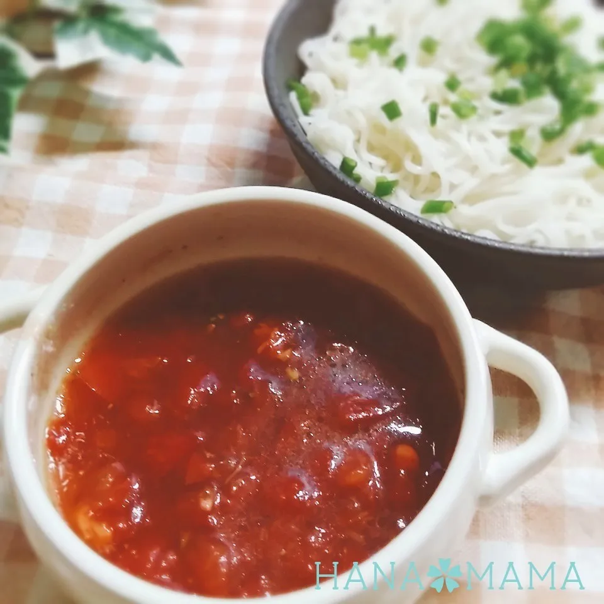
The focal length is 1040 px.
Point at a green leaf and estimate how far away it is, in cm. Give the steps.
Position in the image: (117, 33)
Edges: (61, 21), (181, 63)
Span in the image = √((181 − 61)² + (63 − 21)²) = 127 px
True span ≈ 4.9 cm
Depth = focal length × true span / span in the image = 1040 × 4.9 / 127 = 40.1 cm
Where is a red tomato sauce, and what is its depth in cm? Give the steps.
Position in the image: (251, 430)
Edges: (53, 474), (452, 382)
Span in the image = √((452 − 53)² + (474 − 382)²) = 409 px
True span ≈ 9.9 cm
Depth = focal length × true span / span in the image = 1040 × 9.9 / 409 = 25.2 cm
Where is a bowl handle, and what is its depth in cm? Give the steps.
Position in the image: (548, 409)
Edges: (522, 482), (525, 344)
Span in the image = √((525 − 522)² + (482 − 344)²) = 138 px
True span ≈ 3.2 cm
Depth = focal length × true span / span in the image = 1040 × 3.2 / 138 = 24.1 cm
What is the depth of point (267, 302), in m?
0.277
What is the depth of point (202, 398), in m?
0.257
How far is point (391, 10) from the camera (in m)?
0.403
